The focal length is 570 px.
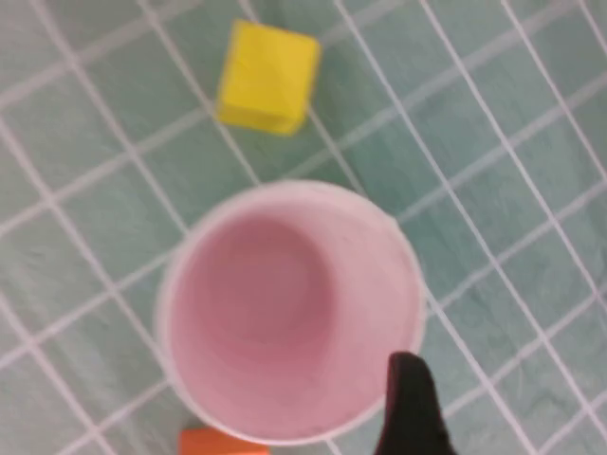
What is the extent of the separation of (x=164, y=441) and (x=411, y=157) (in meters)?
0.181

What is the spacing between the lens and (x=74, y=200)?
0.259 metres

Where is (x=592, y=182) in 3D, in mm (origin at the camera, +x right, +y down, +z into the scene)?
(161, -29, 315)

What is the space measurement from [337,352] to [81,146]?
146 mm

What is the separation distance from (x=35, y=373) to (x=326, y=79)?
0.192m

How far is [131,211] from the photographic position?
0.865 ft

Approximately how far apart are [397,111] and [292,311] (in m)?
0.116

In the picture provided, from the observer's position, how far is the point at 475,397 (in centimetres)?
29.6

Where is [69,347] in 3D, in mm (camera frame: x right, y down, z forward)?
(-100, 50, 255)

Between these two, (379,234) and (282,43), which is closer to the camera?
(379,234)

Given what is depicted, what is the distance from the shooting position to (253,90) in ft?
0.791

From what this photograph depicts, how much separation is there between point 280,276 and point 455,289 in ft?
0.311

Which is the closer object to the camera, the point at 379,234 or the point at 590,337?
the point at 379,234

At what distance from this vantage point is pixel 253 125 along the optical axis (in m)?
0.271

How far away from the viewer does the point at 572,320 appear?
0.310 meters

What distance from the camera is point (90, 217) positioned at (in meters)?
0.260

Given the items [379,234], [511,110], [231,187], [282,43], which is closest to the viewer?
[379,234]

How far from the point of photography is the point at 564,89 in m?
0.314

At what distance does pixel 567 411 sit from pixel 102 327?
0.793 feet

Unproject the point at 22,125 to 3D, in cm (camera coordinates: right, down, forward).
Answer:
(-12.1, -4.9, 25.6)

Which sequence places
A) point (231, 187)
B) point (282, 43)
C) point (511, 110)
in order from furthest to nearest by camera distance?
point (511, 110) > point (231, 187) > point (282, 43)

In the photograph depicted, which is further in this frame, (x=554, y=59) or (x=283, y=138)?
(x=554, y=59)

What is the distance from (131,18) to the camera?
26.8cm
